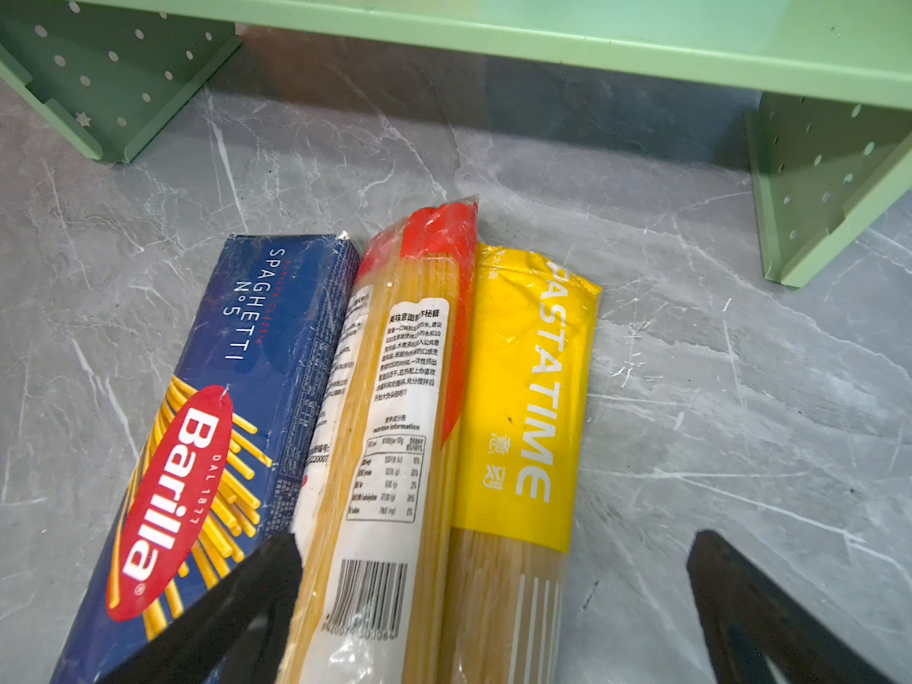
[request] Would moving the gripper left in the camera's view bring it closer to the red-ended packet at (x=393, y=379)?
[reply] Yes
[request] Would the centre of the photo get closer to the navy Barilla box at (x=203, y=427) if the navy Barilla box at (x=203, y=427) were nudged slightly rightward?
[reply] Yes
